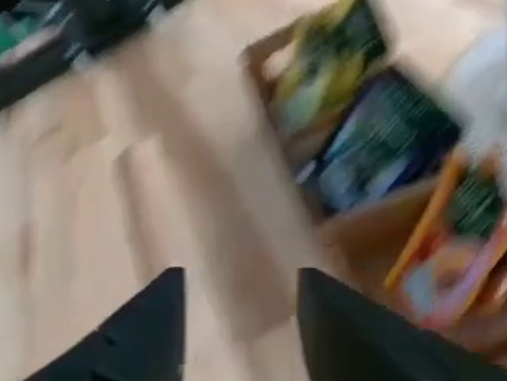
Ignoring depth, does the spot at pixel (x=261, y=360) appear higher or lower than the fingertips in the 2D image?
In the 2D image, the spot at pixel (x=261, y=360) appears lower than the fingertips.
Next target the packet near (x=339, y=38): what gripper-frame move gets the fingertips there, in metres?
To bring the fingertips to the packet near (x=339, y=38), the gripper must move 0.071 m right, 0.046 m up and 0.215 m forward.
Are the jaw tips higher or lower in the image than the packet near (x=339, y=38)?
The jaw tips are lower in the image.
